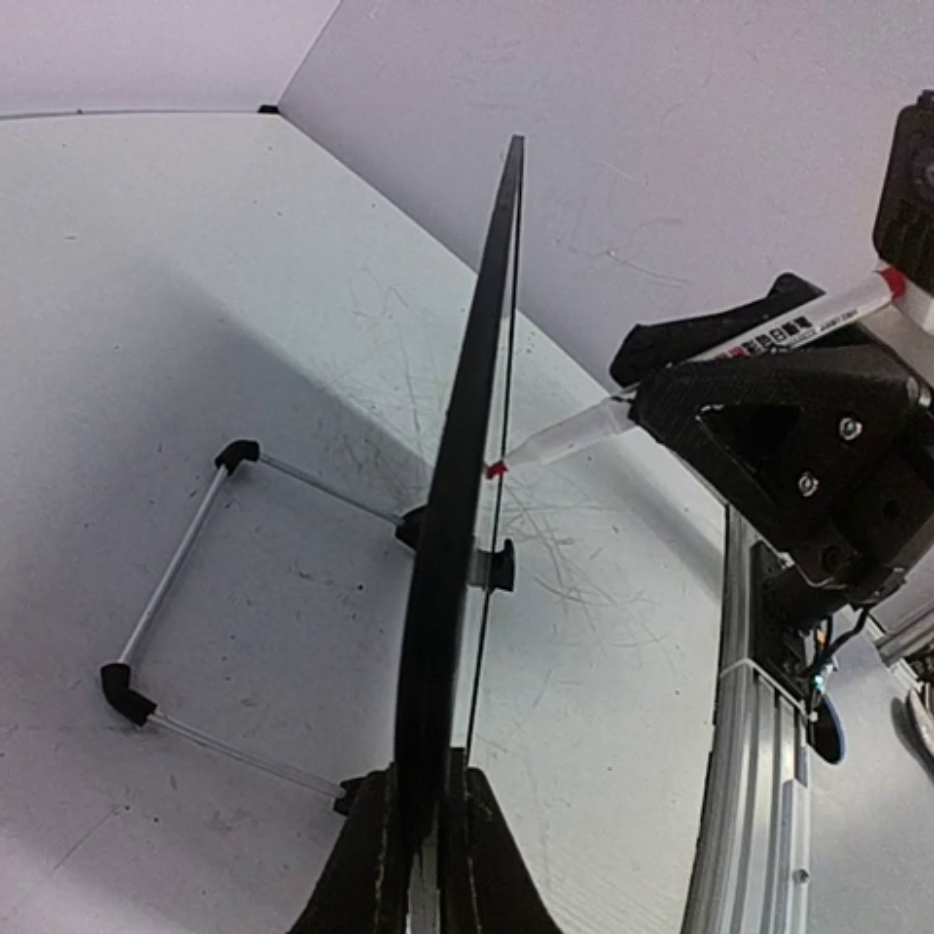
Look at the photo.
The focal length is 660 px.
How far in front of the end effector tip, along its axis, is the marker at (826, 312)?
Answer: Approx. 9.7 centimeters
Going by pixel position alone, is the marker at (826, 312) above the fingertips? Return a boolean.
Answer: True
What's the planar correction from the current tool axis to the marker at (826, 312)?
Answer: 10.8 centimeters right, then 5.5 centimeters up
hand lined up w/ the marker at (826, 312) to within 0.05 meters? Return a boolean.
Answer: False
